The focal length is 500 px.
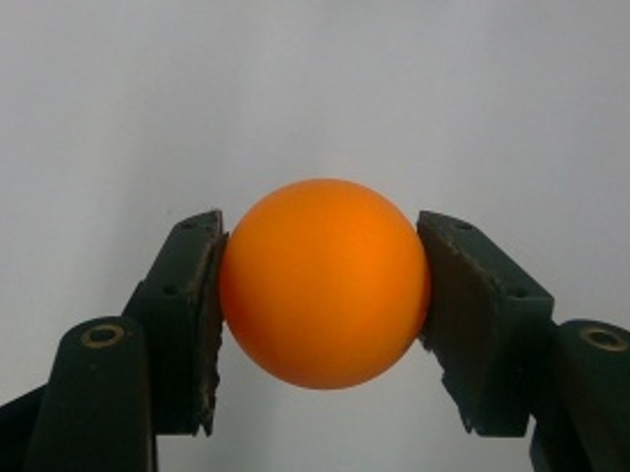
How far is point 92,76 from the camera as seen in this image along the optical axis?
285mm

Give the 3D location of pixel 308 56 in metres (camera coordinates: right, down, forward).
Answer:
(-0.004, -0.103, 0.280)

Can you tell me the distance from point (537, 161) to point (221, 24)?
0.631ft

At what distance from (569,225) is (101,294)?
0.240m

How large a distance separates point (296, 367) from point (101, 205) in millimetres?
222

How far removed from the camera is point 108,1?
29.6 cm

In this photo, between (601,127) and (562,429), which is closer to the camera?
(562,429)

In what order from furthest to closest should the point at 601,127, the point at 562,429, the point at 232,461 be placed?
the point at 601,127 > the point at 232,461 > the point at 562,429

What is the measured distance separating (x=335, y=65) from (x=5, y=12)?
21.8 cm

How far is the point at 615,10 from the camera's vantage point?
0.904 ft

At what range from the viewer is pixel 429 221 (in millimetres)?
99

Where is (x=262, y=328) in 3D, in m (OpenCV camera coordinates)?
(-0.009, 0.015, 0.080)

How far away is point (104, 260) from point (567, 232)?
0.778 ft

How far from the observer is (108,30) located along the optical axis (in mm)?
291

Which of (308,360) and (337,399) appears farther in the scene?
(337,399)

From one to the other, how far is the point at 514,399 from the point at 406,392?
170 millimetres

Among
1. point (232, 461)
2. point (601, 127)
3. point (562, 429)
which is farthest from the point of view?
point (601, 127)

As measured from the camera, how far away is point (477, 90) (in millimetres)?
270

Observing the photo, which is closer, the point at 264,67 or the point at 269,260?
the point at 269,260

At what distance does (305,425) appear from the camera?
23.8 cm

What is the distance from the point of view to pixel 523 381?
76 mm

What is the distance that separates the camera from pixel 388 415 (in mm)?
237

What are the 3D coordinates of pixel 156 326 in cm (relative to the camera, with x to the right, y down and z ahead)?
(-2.2, 1.3, 6.8)
